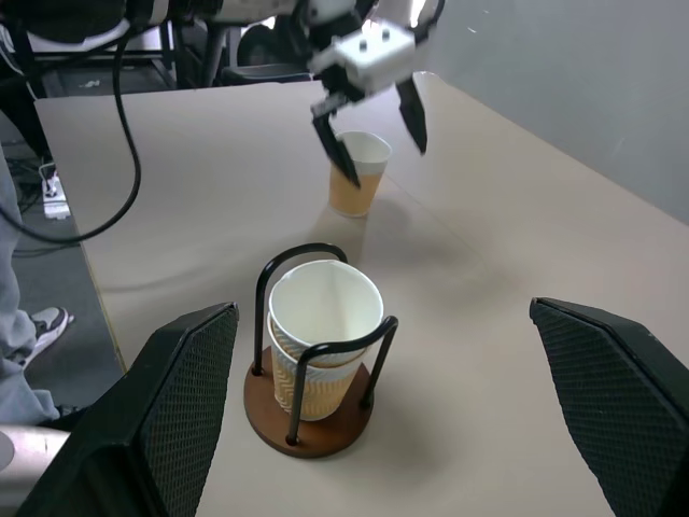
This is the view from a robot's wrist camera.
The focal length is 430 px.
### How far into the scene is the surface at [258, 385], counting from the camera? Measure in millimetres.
Somewhere near 329 mm.

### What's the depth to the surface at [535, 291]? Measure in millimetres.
463 mm.

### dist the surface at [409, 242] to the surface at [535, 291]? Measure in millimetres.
Somewhere around 148 mm.

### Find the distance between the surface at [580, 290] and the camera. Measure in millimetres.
Roughly 475 mm from the viewpoint.

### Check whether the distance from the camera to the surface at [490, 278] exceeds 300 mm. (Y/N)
Y

